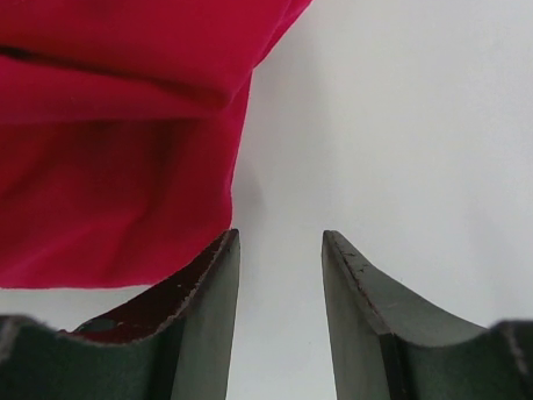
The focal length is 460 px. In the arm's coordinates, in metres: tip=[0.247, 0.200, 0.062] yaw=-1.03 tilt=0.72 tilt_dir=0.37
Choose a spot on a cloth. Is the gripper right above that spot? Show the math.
Cloth: pixel (86, 44)
Going straight down, the gripper lands at: (264, 209)
Gap right in the image ~ -0.049 m
Gap up in the image ~ 0.058 m
Image right, in the arm's axes = (cos(yaw), sin(yaw)) = (cos(-1.03), sin(-1.03)) = (0.515, -0.857)
Image up, in the arm's axes = (-sin(yaw), cos(yaw)) = (0.857, 0.515)
Move = gap right * image right + gap up * image up = -0.049 * (0.515, -0.857) + 0.058 * (0.857, 0.515) = (0.024, 0.072) m
New position = tip + move = (0.247, 0.200) + (0.024, 0.072) = (0.271, 0.272) m
Length of the move = sqrt(0.024**2 + 0.072**2) = 0.076 m
Lined up (within 0.02 m)? 0.076 >= 0.02, so no
